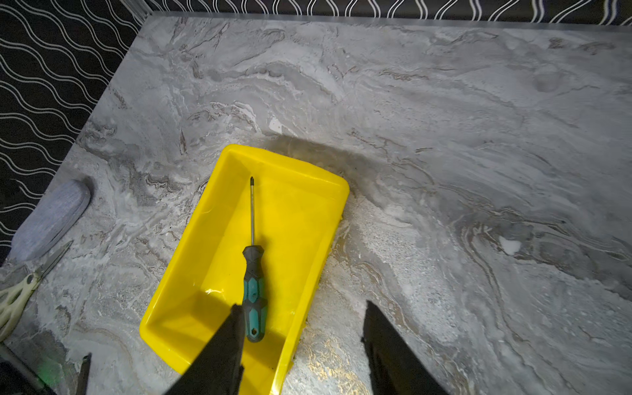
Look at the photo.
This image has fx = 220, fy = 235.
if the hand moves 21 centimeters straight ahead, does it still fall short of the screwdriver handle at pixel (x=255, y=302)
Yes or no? No.
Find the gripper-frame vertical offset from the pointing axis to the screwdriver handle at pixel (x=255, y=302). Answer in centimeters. It's 14.8 centimeters down in the gripper's frame.
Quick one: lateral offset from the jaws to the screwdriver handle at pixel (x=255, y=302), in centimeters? It comes to 6.0 centimeters to the left.
